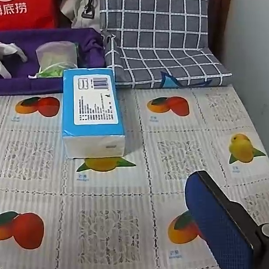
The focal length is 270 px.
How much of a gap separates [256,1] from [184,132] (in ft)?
1.42

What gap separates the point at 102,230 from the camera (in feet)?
1.11

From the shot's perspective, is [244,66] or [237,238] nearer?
[237,238]

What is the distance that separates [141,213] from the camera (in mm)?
361

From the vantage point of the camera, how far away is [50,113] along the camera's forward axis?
1.515 ft

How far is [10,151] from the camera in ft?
1.30

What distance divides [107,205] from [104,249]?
65 millimetres

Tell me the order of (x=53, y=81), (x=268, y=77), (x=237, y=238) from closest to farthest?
(x=237, y=238)
(x=53, y=81)
(x=268, y=77)

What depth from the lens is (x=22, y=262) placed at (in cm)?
28.8

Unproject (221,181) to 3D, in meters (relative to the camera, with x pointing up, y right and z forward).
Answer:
(-0.077, 0.141, 0.408)

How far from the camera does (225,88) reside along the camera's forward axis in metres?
0.57

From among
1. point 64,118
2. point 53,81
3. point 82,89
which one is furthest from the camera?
point 53,81

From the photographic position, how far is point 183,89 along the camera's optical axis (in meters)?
0.55

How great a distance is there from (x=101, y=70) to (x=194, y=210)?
39.1 centimetres

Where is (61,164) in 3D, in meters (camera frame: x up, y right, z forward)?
(-0.047, -0.109, 0.396)

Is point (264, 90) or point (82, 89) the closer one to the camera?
point (82, 89)

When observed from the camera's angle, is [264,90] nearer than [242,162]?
No

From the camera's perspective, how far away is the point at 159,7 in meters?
0.57

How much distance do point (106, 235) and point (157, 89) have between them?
31.4 centimetres

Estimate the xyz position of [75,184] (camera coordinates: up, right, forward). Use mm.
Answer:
(-73, -83, 374)

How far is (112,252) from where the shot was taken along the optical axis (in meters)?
0.32

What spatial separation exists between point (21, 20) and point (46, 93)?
24.8cm

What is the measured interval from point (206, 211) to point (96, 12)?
605 millimetres
